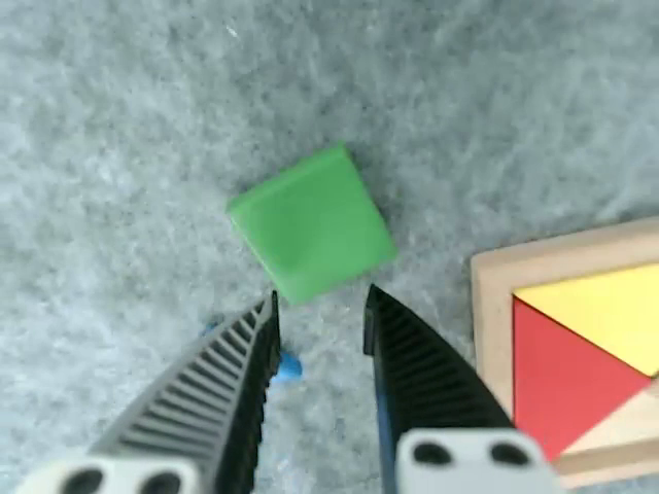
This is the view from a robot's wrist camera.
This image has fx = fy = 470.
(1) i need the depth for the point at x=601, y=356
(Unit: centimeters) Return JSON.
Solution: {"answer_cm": 15.9}
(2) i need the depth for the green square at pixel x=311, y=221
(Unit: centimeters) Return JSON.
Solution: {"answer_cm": 13.3}
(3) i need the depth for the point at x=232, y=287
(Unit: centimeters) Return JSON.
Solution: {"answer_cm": 15.5}
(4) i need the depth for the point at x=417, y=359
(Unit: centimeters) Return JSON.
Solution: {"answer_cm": 9.4}
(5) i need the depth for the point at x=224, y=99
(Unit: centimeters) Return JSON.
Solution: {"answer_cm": 12.7}
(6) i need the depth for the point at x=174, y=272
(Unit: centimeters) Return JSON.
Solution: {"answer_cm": 15.3}
